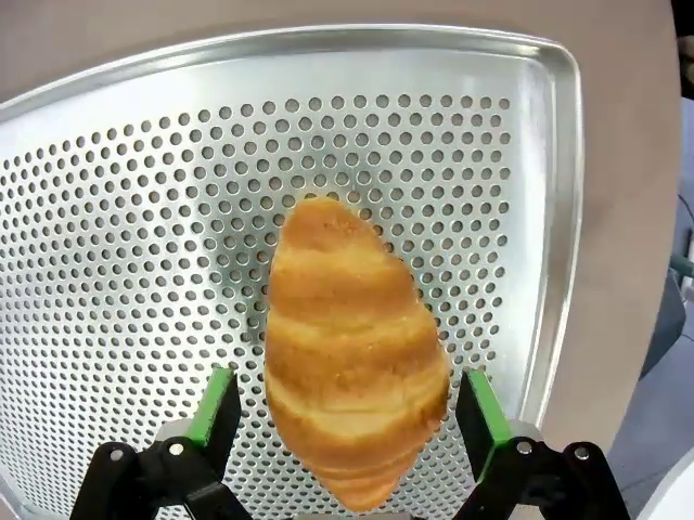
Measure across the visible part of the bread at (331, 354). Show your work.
Real size ≈ 6.4 cm
Edge pixels: (265, 354), (446, 354)
Apparent size = 446 - 265 = 181 px
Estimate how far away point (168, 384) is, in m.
0.166
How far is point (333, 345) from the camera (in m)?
0.118
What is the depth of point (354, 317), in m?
0.118
